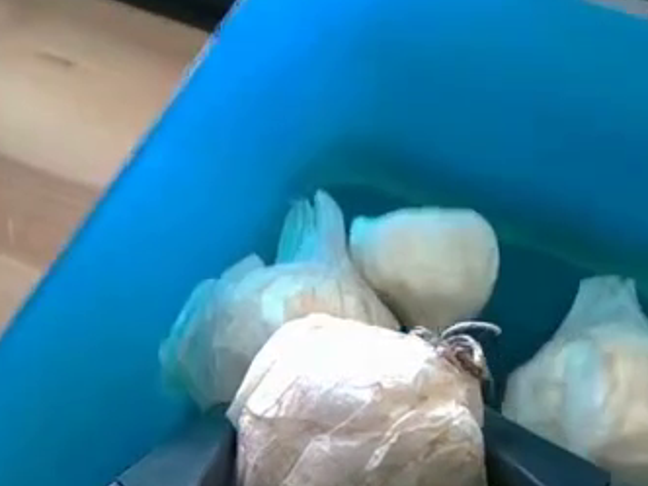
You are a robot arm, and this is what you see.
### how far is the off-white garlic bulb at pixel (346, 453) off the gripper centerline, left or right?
4 millimeters left.

